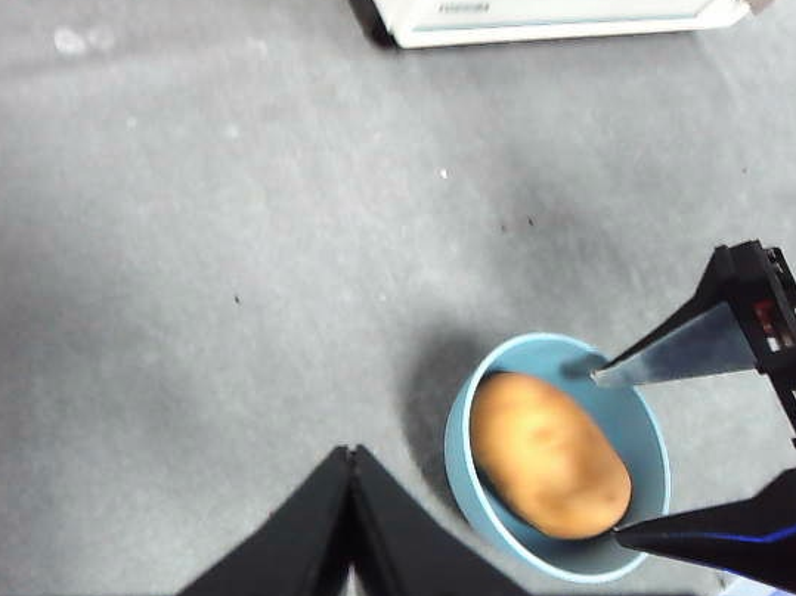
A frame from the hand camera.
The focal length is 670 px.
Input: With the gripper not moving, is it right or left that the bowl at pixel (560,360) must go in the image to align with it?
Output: left
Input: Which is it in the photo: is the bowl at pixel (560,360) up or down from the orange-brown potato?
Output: up
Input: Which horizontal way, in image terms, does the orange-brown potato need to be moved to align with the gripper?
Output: left
